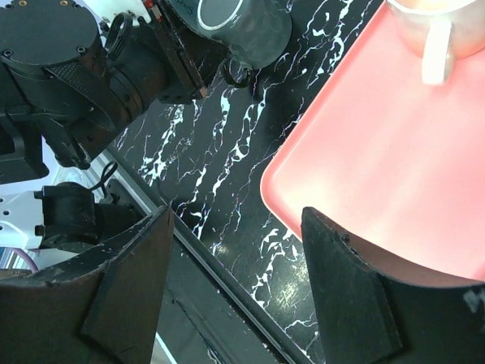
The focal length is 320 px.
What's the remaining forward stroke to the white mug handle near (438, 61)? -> Approximately 12.0 cm.
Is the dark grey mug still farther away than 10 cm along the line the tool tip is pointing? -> yes
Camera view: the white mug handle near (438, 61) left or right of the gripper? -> Right, I think.
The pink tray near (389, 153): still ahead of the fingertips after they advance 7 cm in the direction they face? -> yes
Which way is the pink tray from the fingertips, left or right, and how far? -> Maybe 14.5 cm to the right.
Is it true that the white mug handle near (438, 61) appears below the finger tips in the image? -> No.
